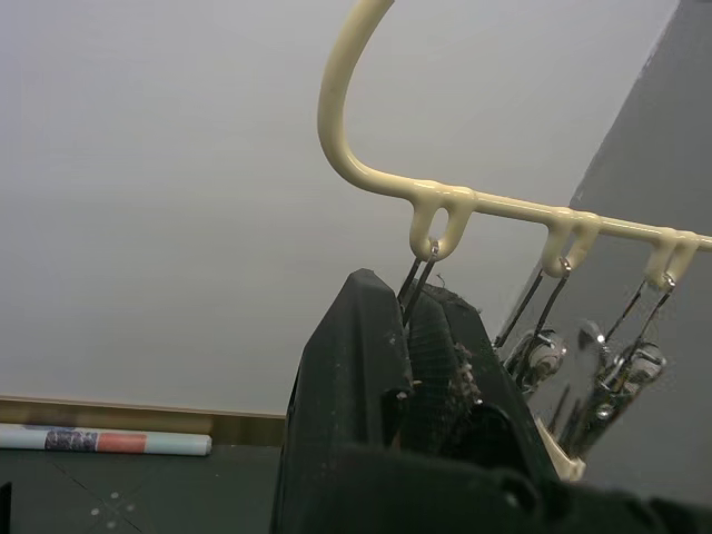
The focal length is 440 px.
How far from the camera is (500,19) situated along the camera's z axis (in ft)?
2.150

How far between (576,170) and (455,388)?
0.848 m

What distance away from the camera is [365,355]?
67 mm

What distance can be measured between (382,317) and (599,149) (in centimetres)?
86.8

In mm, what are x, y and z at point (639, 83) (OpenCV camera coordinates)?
(483, -310, 742)

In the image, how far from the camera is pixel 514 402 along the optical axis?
6.5 cm

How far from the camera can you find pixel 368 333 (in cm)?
7.1

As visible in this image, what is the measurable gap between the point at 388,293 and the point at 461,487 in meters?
0.038

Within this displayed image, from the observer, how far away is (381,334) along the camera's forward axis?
71mm

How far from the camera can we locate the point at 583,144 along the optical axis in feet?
2.553

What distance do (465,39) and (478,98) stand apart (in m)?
0.092

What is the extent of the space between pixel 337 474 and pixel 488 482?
0.018 metres

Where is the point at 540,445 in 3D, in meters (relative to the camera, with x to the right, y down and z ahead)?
(0.027, 0.026, 0.063)

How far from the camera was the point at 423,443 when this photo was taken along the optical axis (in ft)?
0.223

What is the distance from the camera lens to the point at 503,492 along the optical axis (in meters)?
0.050

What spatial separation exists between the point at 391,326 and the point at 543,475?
31mm

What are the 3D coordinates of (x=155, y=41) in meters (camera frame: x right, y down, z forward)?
(-0.264, -0.296, 0.577)

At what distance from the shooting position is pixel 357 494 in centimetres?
4.6
